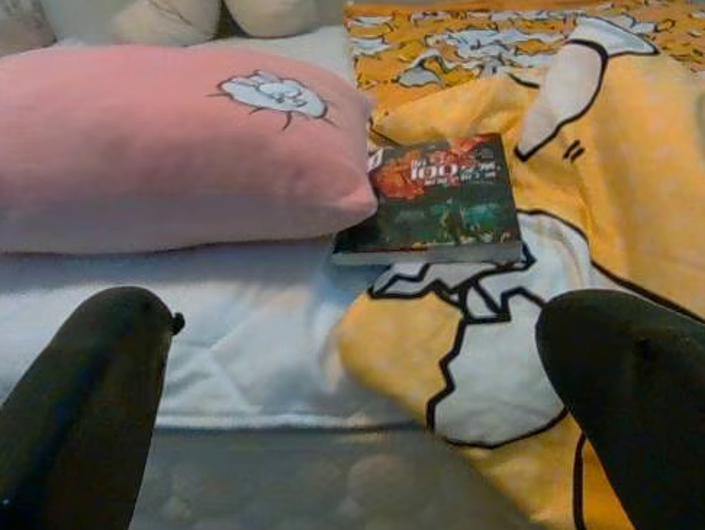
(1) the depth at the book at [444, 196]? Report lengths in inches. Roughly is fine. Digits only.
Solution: 19
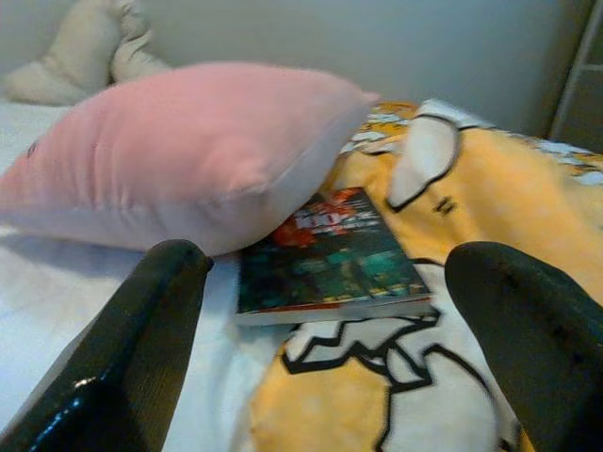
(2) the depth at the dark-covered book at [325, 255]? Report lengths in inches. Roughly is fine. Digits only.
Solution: 13
